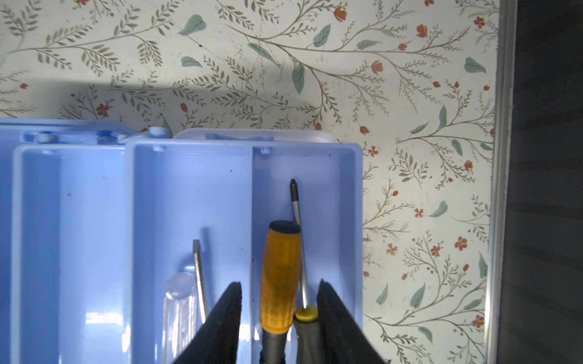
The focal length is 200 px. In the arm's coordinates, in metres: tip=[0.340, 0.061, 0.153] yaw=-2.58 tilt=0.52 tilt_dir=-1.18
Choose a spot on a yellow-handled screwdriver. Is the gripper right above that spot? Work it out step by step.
Yellow-handled screwdriver: at (279, 277)
Spot straight below the gripper: (276, 280)
Error right in the image ≈ 0.002 m
Error up in the image ≈ 0.003 m
Image right, in the arm's axes = (cos(yaw), sin(yaw)) = (cos(-2.58), sin(-2.58)) = (-0.846, -0.533)
Image up, in the arm's axes = (-sin(yaw), cos(yaw)) = (0.533, -0.846)
Move = error right × image right + error up × image up = 0.002 × (-0.846, -0.533) + 0.003 × (0.533, -0.846) = (0.000, -0.004) m
Goal = tip + move = (0.340, 0.061) + (0.000, -0.004) = (0.340, 0.057) m
Distance to move = √(0.000² + (-0.004)²) = 0.004 m
Lined up (within 0.02 m)? 0.004 < 0.02, so yes
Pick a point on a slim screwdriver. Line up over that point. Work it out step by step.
Slim screwdriver: at (304, 284)
Spot straight below the gripper: (276, 280)
Error right in the image ≈ 0.020 m
Error up in the image ≈ -0.010 m
Image right, in the arm's axes = (cos(yaw), sin(yaw)) = (cos(-2.58), sin(-2.58)) = (-0.846, -0.533)
Image up, in the arm's axes = (-sin(yaw), cos(yaw)) = (0.533, -0.846)
Move = error right × image right + error up × image up = 0.020 × (-0.846, -0.533) + (-0.010) × (0.533, -0.846) = (-0.022, -0.002) m
Goal = tip + move = (0.340, 0.061) + (-0.022, -0.002) = (0.318, 0.059) m
Distance to move = √((-0.022)² + (-0.002)²) = 0.022 m
Already lined up (within 0.02 m)? 0.022 ≥ 0.02, so no
